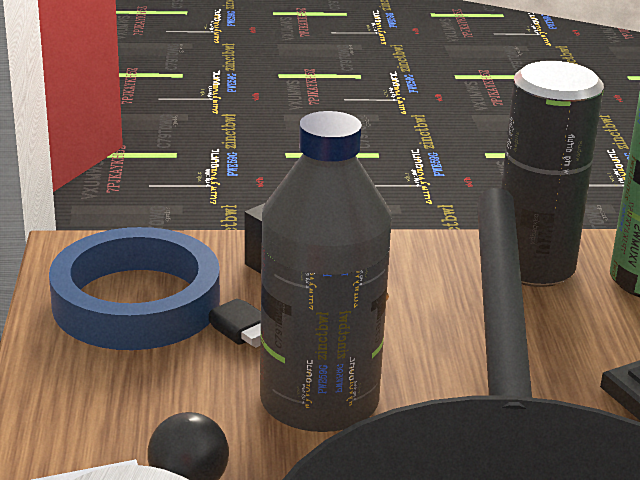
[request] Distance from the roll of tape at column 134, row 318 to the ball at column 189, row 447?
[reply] About 136 millimetres.
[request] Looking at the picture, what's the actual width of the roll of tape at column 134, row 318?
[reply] About 98 millimetres.
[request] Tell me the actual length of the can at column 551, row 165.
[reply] About 140 millimetres.
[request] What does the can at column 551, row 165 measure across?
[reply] About 52 millimetres.
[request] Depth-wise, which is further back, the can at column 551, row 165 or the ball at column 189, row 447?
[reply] The can.
